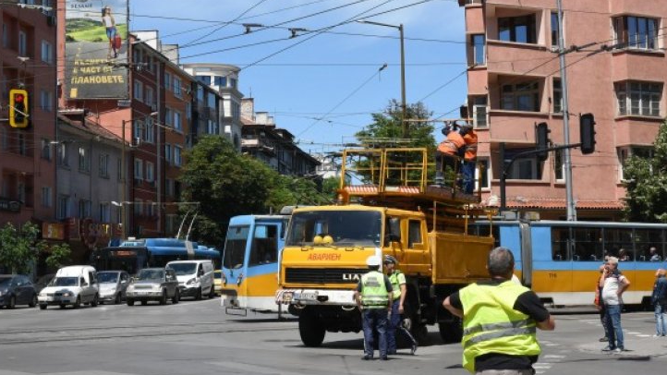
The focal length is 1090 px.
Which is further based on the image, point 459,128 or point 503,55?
point 503,55

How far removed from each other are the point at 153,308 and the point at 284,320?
1326 centimetres

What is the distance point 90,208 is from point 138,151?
9266 mm

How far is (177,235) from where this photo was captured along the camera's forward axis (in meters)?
74.7

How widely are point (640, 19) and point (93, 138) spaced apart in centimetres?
3562

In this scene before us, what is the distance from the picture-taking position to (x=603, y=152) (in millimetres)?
48151

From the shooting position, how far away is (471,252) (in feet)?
74.9

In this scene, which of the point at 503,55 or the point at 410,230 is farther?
the point at 503,55

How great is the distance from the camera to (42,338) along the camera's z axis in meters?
23.2

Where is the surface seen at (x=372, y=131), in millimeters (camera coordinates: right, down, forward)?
(1759, -2504, 48845)

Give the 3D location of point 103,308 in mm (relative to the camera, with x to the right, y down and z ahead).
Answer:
(-9599, 5041, 45614)

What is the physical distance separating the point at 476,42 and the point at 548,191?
23.6 ft

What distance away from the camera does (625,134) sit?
155 ft

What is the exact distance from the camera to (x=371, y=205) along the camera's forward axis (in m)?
21.8

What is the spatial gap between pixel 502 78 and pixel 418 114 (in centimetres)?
478

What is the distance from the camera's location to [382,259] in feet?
63.3

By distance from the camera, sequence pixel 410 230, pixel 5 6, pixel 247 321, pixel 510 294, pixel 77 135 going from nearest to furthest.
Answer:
pixel 510 294
pixel 410 230
pixel 247 321
pixel 5 6
pixel 77 135

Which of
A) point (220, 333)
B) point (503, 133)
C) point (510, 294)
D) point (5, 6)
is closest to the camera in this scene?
point (510, 294)

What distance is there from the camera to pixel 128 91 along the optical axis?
76003 millimetres

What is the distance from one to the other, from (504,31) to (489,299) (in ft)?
136

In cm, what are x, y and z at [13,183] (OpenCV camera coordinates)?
(-1705, -22, 5812)

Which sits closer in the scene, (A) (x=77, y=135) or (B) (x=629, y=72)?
(B) (x=629, y=72)

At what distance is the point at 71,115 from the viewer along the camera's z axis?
7163cm
